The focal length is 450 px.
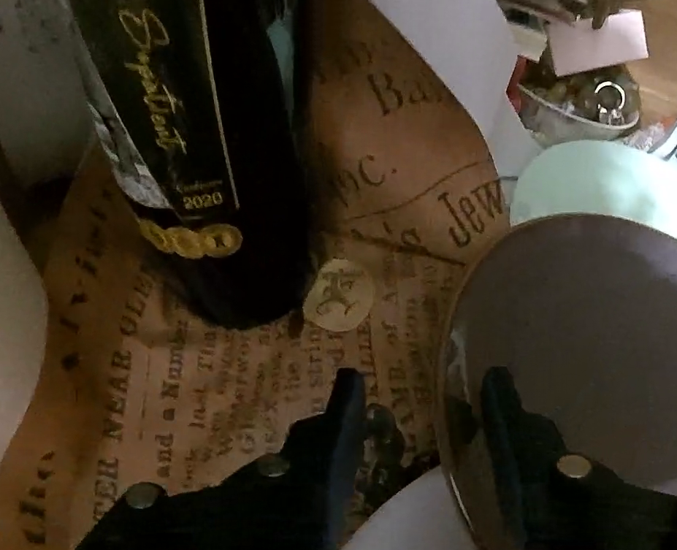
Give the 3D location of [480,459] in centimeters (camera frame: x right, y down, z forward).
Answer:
(3.6, 4.9, 10.6)

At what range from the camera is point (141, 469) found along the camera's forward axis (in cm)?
15.0

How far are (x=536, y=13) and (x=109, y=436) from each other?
26.5 cm

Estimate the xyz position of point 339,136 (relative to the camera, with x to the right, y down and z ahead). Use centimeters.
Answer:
(-0.1, -5.4, 17.0)

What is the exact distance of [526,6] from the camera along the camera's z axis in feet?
0.557

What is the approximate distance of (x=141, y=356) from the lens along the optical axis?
0.574 feet

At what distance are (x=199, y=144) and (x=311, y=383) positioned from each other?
0.093m

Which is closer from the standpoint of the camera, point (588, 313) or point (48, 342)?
point (48, 342)

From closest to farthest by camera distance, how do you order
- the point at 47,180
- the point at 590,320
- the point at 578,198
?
1. the point at 590,320
2. the point at 47,180
3. the point at 578,198

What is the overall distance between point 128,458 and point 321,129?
149 mm

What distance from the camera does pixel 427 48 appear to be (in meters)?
0.156

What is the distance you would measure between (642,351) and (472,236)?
0.289ft

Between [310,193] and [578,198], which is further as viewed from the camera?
[578,198]

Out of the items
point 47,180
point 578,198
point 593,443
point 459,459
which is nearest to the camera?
point 459,459

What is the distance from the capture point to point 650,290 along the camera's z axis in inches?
6.30

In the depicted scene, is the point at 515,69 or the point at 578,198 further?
the point at 578,198

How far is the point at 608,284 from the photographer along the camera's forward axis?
0.161 m

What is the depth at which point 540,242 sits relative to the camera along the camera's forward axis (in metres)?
0.160

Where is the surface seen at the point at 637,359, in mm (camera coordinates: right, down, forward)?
(118, 35, 148)

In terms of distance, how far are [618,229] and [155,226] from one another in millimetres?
184

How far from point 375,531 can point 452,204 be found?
0.420 feet

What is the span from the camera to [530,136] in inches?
9.10

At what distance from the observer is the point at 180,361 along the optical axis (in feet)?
0.579
